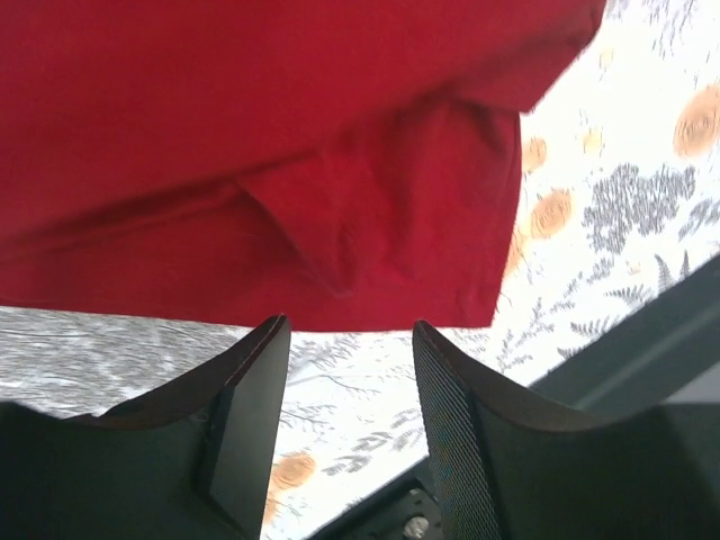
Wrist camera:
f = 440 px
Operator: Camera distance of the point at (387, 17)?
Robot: Roughly 129 mm.
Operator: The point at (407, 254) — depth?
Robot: That's 223 mm.
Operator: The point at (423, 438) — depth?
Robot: About 294 mm from the camera.
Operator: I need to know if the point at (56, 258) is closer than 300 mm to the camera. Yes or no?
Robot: Yes.
